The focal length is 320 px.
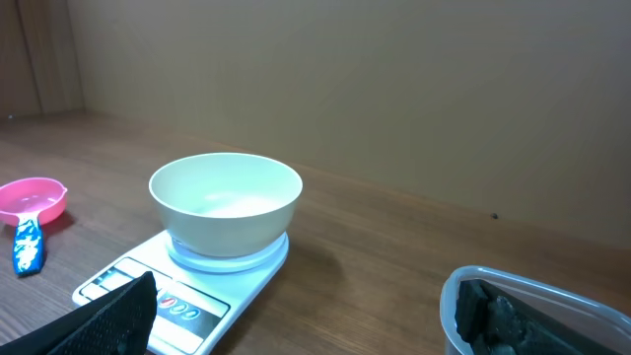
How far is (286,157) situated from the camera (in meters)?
0.714

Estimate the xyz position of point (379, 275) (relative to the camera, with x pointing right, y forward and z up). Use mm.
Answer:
(83, 396, -123)

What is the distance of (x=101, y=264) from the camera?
36.4cm

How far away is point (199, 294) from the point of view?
1.017 ft

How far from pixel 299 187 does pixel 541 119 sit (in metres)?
0.411

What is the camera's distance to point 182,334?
0.895ft

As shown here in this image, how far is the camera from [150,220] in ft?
1.484

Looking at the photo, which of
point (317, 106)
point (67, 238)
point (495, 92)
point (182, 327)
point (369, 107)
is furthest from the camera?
point (317, 106)

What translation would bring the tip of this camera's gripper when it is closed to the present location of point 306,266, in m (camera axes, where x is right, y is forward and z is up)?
(-0.007, 0.303, -0.077)

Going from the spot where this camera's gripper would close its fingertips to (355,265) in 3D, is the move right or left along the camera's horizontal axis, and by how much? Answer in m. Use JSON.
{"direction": "right", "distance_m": 0.056}

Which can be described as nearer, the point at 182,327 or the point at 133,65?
the point at 182,327

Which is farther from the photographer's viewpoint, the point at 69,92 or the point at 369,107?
the point at 69,92

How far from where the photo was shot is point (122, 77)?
2.746 ft

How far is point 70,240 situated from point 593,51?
29.26 inches

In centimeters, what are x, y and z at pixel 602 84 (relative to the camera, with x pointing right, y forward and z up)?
(41.5, 45.2, 13.2)

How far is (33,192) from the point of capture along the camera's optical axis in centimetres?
43.1

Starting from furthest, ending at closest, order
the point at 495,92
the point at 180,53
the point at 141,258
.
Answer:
the point at 180,53
the point at 495,92
the point at 141,258

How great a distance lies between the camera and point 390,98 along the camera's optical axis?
579 millimetres

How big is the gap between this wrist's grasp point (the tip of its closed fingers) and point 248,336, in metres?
0.242

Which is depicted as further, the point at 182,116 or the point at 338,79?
the point at 182,116

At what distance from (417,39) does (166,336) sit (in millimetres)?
537

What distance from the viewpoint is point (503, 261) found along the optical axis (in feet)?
1.474

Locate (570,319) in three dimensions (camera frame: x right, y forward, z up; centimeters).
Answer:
(23.3, 28.5, -12.8)

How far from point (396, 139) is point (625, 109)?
1.065 feet

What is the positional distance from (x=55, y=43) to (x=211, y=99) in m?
0.480

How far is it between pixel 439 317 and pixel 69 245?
44.2 cm

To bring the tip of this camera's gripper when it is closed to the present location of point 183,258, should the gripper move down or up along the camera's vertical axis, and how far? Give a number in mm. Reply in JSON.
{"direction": "down", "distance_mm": 51}
